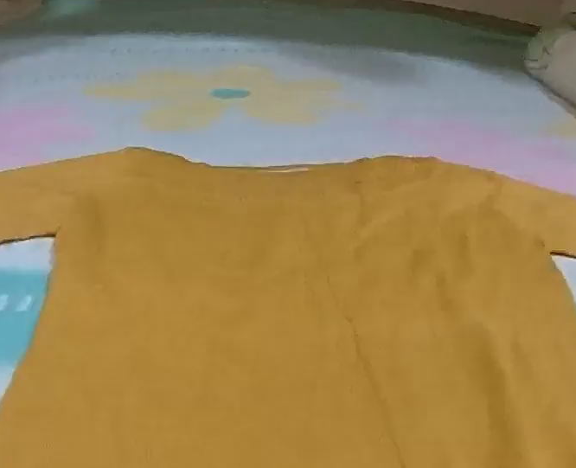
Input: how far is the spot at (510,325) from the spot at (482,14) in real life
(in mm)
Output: 1059 mm
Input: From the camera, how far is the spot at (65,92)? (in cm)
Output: 62.0 cm
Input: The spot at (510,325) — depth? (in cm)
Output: 38.5 cm
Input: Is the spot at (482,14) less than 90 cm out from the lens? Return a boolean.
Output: false
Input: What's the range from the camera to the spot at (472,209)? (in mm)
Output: 508 mm
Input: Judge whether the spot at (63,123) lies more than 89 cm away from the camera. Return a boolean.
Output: false
